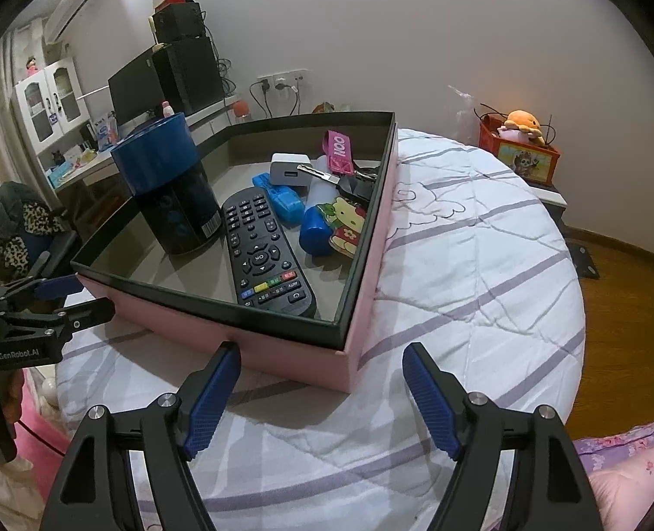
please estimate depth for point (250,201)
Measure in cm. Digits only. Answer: 21.5
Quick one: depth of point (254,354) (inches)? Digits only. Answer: 4.5
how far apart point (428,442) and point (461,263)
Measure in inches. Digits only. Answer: 4.6
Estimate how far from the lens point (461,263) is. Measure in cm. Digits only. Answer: 16.4
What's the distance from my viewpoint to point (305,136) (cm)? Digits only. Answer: 30.1
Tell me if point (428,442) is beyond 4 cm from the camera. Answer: Yes.
